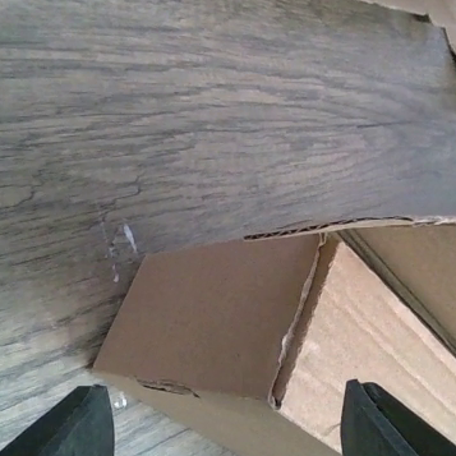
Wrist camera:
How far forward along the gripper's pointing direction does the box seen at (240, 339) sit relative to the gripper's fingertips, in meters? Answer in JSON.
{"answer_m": 0.038}
